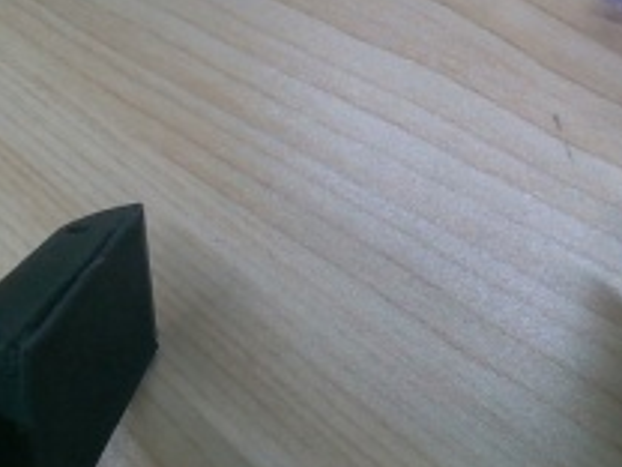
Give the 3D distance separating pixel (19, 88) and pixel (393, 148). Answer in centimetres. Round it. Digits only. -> 7
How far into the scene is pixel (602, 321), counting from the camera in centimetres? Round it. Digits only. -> 10
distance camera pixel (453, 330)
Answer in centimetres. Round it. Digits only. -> 10
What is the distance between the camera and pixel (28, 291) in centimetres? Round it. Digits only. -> 7
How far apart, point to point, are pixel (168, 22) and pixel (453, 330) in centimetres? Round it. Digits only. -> 8
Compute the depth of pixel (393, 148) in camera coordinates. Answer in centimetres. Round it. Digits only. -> 12
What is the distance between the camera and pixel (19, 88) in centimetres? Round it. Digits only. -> 13
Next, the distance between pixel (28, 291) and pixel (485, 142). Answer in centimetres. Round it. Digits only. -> 8
